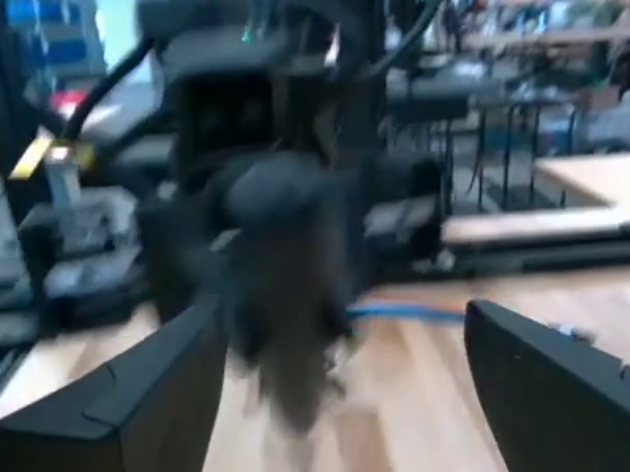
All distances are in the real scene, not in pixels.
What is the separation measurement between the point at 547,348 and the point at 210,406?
58 millimetres

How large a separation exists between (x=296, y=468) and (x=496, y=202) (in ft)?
9.13

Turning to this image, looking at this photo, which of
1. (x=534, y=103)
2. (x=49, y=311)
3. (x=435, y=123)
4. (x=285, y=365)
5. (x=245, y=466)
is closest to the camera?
(x=285, y=365)

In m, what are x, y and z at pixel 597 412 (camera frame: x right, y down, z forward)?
(0.036, 0.023, 0.067)

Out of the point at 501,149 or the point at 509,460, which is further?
the point at 501,149

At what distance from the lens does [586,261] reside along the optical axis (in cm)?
60.1

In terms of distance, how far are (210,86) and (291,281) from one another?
99 millimetres

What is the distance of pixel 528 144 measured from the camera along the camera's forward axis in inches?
117.16

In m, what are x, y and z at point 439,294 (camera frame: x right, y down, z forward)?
(0.136, 0.064, 0.564)

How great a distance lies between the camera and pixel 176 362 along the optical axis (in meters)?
0.07

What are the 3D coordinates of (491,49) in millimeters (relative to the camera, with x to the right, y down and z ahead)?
(847, -895, 2468)

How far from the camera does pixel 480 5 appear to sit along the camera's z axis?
2.53 meters

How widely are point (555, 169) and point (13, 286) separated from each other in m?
0.99

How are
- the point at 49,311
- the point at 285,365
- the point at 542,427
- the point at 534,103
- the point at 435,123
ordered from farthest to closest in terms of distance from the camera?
the point at 534,103
the point at 435,123
the point at 49,311
the point at 285,365
the point at 542,427

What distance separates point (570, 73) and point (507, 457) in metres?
3.21

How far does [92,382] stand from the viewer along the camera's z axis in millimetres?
67

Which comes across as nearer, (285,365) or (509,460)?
(509,460)

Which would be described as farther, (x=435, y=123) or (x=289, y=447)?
(x=435, y=123)

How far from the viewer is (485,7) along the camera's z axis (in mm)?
2532

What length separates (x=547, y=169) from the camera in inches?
42.66

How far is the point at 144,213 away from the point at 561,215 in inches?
28.06

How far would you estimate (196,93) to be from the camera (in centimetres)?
21.1

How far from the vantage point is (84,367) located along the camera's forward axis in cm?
46.9
